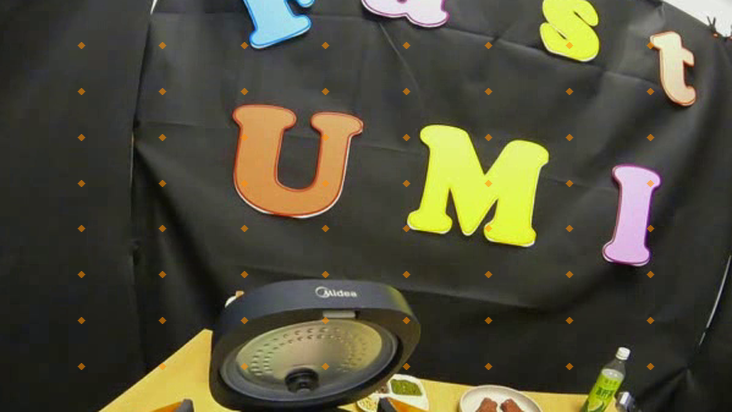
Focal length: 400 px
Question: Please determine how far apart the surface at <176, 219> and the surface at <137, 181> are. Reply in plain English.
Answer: Straight-line distance, the surface at <176, 219> to the surface at <137, 181>: 155mm.

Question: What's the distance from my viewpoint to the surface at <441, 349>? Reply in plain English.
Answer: Measured from the camera, the surface at <441, 349> is 898mm away.

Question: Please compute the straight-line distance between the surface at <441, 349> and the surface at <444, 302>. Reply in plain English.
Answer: As the crow flies, the surface at <441, 349> to the surface at <444, 302> is 142mm.

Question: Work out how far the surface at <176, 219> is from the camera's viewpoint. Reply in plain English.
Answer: The z-distance from the camera to the surface at <176, 219> is 873mm.

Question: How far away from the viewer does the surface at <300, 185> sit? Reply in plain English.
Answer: The camera is separated from the surface at <300, 185> by 878mm.

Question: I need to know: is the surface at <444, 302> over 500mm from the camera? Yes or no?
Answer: Yes

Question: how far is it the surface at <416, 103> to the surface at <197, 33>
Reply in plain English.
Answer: The surface at <416, 103> and the surface at <197, 33> sit about 570mm from each other.

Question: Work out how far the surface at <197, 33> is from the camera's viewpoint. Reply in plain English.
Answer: The surface at <197, 33> is at a depth of 826mm.

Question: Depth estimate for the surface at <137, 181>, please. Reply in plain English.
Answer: By my estimate, the surface at <137, 181> is 857mm from the camera.

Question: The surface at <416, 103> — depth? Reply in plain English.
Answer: The distance from the camera to the surface at <416, 103> is 859mm.

